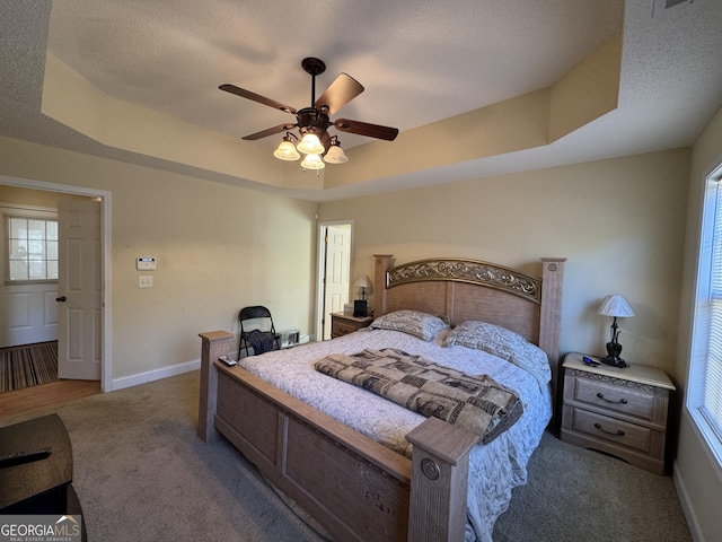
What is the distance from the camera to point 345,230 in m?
5.30

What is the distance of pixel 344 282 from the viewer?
17.3ft

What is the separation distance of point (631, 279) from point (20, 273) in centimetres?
756

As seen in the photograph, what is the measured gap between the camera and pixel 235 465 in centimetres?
213

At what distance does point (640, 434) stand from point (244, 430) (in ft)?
9.25

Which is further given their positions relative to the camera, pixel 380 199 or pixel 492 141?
pixel 380 199

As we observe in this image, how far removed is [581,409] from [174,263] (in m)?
4.33

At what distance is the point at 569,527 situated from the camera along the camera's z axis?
1.70 metres

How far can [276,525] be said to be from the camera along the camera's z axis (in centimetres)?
168

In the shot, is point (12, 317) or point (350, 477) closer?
point (350, 477)

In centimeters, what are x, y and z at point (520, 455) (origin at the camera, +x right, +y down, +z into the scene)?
(93, 107, 177)

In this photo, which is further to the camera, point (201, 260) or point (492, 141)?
point (201, 260)

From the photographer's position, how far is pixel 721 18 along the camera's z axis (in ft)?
3.76

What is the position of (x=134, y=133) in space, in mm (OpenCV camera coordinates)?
(-2102, -1274, 2832)

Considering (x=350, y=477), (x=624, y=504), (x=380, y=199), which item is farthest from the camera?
(x=380, y=199)

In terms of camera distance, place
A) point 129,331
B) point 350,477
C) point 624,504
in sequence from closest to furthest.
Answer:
point 350,477, point 624,504, point 129,331

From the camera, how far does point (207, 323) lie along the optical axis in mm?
3959

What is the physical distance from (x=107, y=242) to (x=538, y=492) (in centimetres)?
432

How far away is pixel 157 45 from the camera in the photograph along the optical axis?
195 centimetres

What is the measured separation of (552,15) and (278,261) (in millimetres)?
3990

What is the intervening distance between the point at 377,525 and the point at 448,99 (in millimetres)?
2863

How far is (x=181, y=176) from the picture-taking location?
360cm

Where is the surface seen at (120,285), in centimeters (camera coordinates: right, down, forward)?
(-259, 15, 328)
